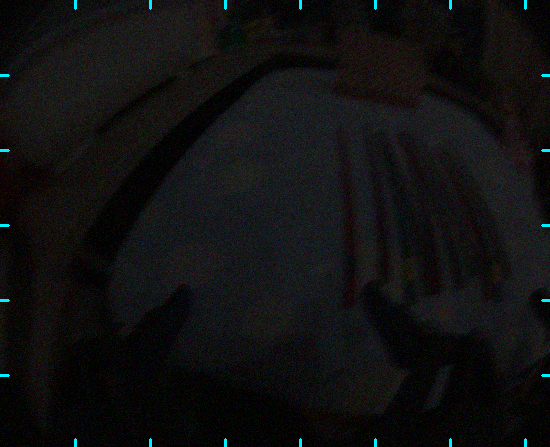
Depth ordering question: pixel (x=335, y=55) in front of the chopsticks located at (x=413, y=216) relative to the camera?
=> No.
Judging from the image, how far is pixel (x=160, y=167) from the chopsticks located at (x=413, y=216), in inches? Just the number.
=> 24.3
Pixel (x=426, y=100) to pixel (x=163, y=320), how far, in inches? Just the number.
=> 25.6
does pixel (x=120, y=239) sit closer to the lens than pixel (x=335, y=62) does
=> Yes.
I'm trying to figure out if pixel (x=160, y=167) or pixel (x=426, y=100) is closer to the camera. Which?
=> pixel (x=426, y=100)
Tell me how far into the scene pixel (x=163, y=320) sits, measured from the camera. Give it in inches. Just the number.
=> 2.9
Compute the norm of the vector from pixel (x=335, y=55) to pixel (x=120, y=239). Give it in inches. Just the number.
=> 33.3
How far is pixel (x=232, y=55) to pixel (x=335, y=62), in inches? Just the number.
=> 13.7
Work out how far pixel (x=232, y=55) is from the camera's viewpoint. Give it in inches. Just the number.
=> 16.4
